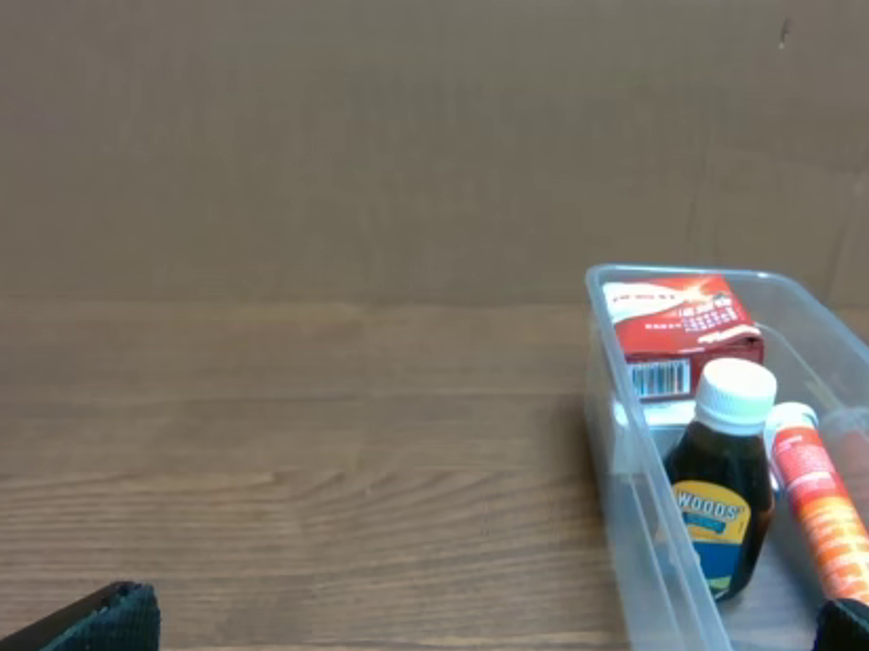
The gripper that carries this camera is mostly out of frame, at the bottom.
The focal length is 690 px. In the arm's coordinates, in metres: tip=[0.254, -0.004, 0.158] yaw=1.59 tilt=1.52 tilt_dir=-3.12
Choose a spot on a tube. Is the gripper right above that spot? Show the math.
Tube: at (840, 527)
Where the gripper would land: below the image
Offset right in the image: about 0.170 m
Offset up in the image: about 0.175 m
Image right, in the arm's axes = (cos(yaw), sin(yaw)) = (cos(1.59), sin(1.59)) = (-0.019, 1.000)
Image up, in the arm's axes = (-sin(yaw), cos(yaw)) = (-1.000, -0.019)
Move = offset right * image right + offset up * image up = 0.170 * (-0.019, 1.000) + 0.175 * (-1.000, -0.019) = (-0.178, 0.167) m
Goal = tip + move = (0.254, -0.004) + (-0.178, 0.167) = (0.076, 0.163) m
Distance to move = sqrt((-0.178)^2 + 0.167^2) = 0.244 m
Lined up (within 0.02 m)? 0.244 >= 0.02, so no
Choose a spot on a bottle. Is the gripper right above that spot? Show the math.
Bottle: at (724, 479)
Where the gripper would land: below the image
Offset right in the image: about 0.106 m
Offset up in the image: about 0.164 m
Image right, in the arm's axes = (cos(yaw), sin(yaw)) = (cos(1.59), sin(1.59)) = (-0.019, 1.000)
Image up, in the arm's axes = (-sin(yaw), cos(yaw)) = (-1.000, -0.019)
Move = offset right * image right + offset up * image up = 0.106 * (-0.019, 1.000) + 0.164 * (-1.000, -0.019) = (-0.166, 0.103) m
Goal = tip + move = (0.254, -0.004) + (-0.166, 0.103) = (0.088, 0.099) m
Distance to move = sqrt((-0.166)^2 + 0.103^2) = 0.195 m
Lined up (within 0.02 m)? 0.195 >= 0.02, so no
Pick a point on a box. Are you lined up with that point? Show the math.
Box: at (688, 333)
Where the gripper would land: below the image
Offset right in the image: about 0.107 m
Offset up in the image: about 0.248 m
Image right, in the arm's axes = (cos(yaw), sin(yaw)) = (cos(1.59), sin(1.59)) = (-0.019, 1.000)
Image up, in the arm's axes = (-sin(yaw), cos(yaw)) = (-1.000, -0.019)
Move = offset right * image right + offset up * image up = 0.107 * (-0.019, 1.000) + 0.248 * (-1.000, -0.019) = (-0.250, 0.102) m
Goal = tip + move = (0.254, -0.004) + (-0.250, 0.102) = (0.004, 0.098) m
Distance to move = sqrt((-0.250)^2 + 0.102^2) = 0.270 m
Lined up (within 0.02 m)? 0.270 >= 0.02, so no
